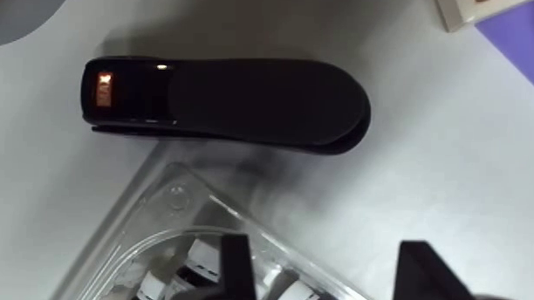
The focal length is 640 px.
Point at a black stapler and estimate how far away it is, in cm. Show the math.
Position in the image: (290, 105)
Opposite edges: (82, 84), (370, 112)
Size in the image = √((370 - 82)² + (112 - 84)²) = 289 px
Actual size ≈ 12.8 cm
Depth = focal length · actual size / size in the image = 640 · 12.8 / 289 = 28.3 cm
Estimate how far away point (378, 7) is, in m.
0.312
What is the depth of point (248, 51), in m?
0.320
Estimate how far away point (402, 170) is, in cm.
31.5
